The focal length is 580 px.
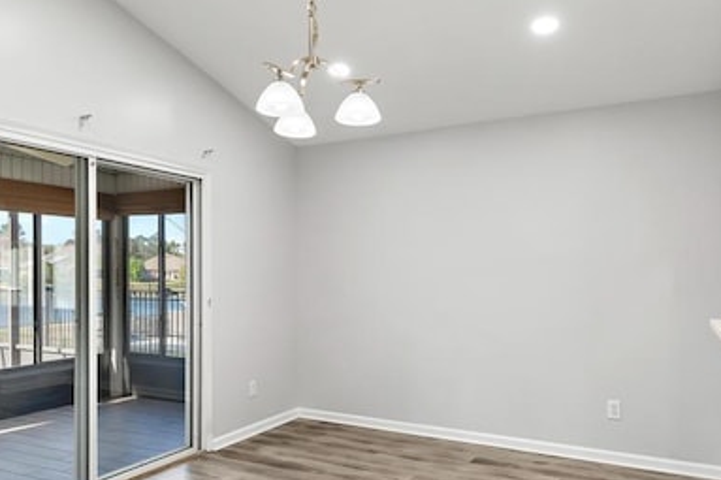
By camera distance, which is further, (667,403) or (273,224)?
(273,224)

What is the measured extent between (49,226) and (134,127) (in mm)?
866

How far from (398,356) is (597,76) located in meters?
2.57

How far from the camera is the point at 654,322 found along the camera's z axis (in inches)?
157

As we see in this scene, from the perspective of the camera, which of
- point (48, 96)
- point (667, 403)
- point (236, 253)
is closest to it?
point (48, 96)

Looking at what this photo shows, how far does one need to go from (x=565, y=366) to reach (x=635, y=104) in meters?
1.90

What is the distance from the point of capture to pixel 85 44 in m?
3.53

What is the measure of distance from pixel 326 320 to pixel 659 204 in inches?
111

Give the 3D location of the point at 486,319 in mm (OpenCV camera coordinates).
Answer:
(986, 634, 4530)

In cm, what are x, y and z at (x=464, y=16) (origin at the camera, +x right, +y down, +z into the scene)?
(59, -126, 345)

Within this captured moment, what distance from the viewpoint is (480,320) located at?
179 inches

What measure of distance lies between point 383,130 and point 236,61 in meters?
1.34

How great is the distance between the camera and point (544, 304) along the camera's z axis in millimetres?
4320

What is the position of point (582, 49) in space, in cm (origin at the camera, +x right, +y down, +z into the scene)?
(133, -113, 365)

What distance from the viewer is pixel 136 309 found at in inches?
155

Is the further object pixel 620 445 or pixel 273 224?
pixel 273 224

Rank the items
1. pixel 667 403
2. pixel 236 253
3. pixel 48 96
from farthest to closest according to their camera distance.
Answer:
pixel 236 253 > pixel 667 403 > pixel 48 96

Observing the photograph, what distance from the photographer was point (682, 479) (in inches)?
147

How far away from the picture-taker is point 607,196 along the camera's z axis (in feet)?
13.7

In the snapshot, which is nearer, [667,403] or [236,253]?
[667,403]

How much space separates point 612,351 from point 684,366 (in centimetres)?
44

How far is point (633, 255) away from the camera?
4.07m

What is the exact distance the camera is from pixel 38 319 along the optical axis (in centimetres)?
333
